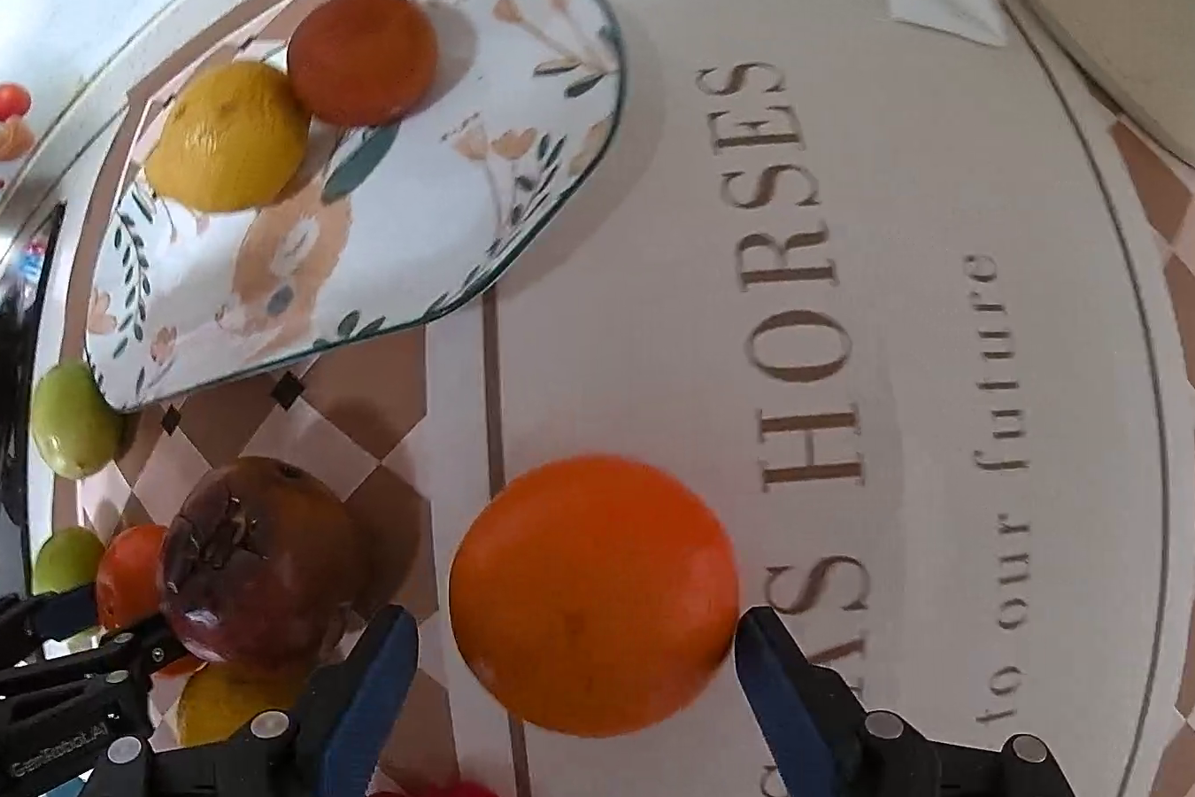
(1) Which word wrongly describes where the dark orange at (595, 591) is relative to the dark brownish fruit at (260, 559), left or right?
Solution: Left
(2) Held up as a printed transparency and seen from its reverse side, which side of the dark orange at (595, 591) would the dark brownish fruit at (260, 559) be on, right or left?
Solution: Right
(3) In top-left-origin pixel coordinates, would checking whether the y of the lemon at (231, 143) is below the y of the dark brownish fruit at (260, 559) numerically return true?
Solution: Yes
